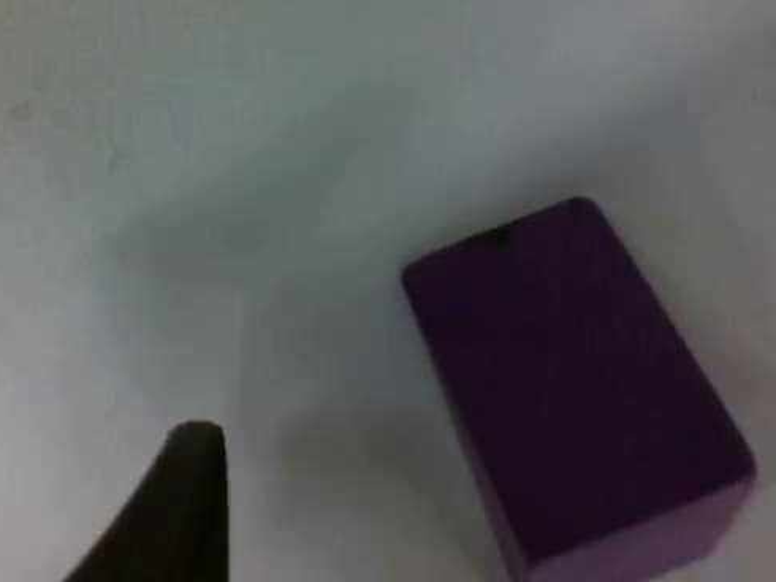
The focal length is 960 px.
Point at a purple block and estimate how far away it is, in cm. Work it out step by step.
Position in the image: (612, 462)
Endpoints: (464, 444), (692, 358)
Span in the image = sqrt((692 - 464)**2 + (444 - 358)**2) = 244 px
Physical span ~ 2.9 cm
Depth = focal length * physical span / span in the image = 960 * 2.9 / 244 = 11.4 cm
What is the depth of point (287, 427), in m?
0.141
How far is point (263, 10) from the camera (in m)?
0.132
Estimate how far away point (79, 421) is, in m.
0.138
